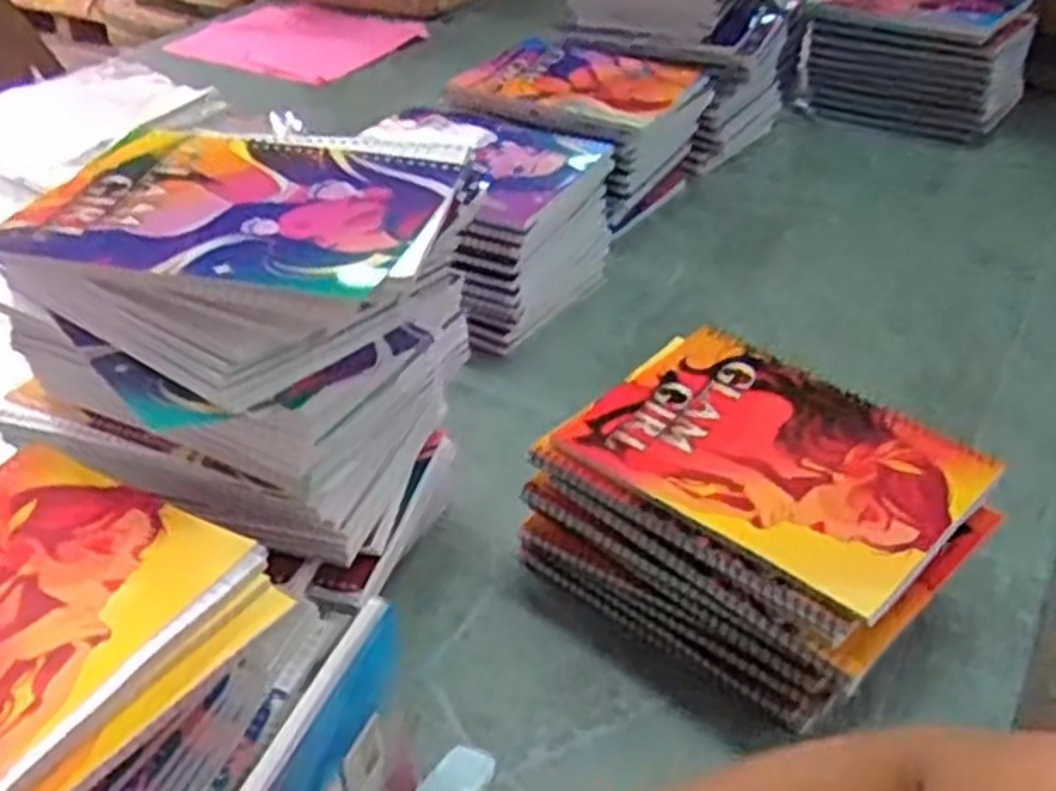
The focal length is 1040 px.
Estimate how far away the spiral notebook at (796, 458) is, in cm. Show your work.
Endpoints: (534, 447), (1000, 476)
Real size ~ 25.4 cm
Size in the image = sqrt((1000 - 534)**2 + (476 - 447)**2) = 467 px
Depth = focal length * real size / size in the image = 1040 * 25.4 / 467 = 56.6 cm
